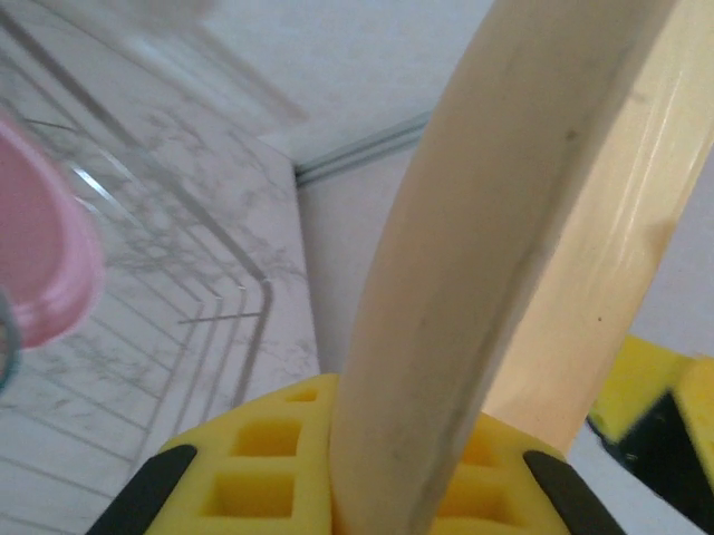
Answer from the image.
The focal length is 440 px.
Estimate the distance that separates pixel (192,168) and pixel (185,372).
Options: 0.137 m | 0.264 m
0.264 m

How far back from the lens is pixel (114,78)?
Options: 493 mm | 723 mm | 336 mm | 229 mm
493 mm

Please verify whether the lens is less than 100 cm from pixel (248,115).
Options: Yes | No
Yes

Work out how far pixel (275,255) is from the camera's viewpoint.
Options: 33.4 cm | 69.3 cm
69.3 cm

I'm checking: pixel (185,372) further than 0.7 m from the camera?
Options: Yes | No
No

